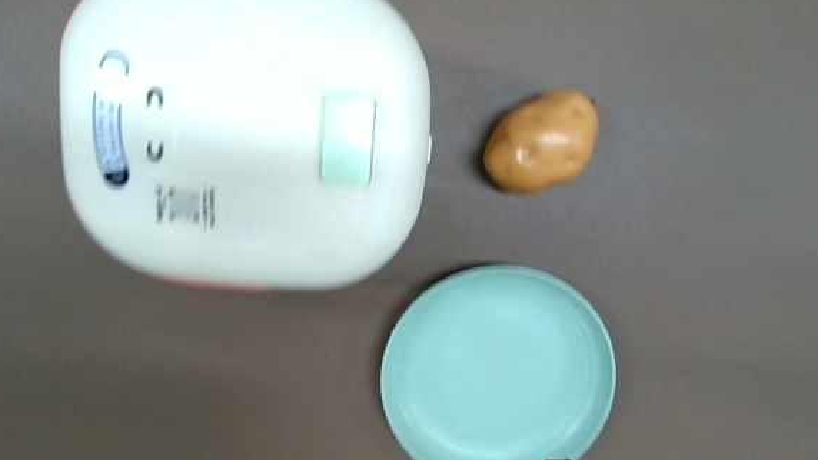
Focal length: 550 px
Q: Hmm, which would you say is smaller in real life, the potato or the button?
A: button
Q: On the image's horizontal axis, does the potato fall left or right of the button?
A: right
Q: which way does the potato need to move to get to the rice cooker? left or right?
A: left
Q: Is the button positioned nearer to the camera than the potato, or farther away from it? Answer with closer or farther.
A: closer
Q: Would carrying the rice cooker to the plate seen at (498, 376) move it farther from the camera or closer to the camera?
A: farther
